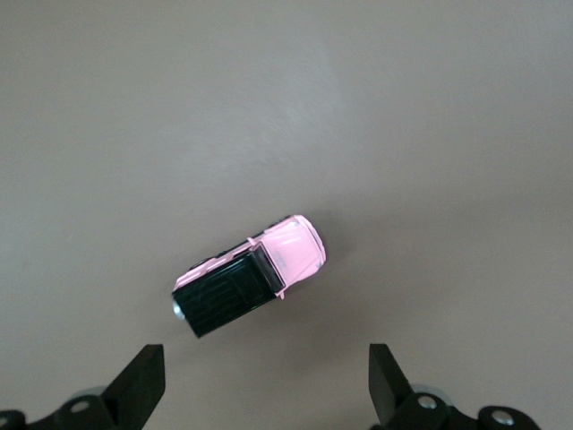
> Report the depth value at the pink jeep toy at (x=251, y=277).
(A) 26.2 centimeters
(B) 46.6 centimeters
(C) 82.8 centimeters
(A) 26.2 centimeters
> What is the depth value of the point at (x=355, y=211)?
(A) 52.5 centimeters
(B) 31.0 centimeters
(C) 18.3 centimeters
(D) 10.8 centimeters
(B) 31.0 centimeters
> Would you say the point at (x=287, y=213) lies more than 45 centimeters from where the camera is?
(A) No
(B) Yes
(A) No
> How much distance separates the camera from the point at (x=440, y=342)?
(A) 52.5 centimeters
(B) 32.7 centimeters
(B) 32.7 centimeters
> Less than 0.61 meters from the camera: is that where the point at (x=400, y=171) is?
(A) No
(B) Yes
(B) Yes
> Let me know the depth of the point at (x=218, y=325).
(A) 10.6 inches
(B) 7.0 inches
(A) 10.6 inches
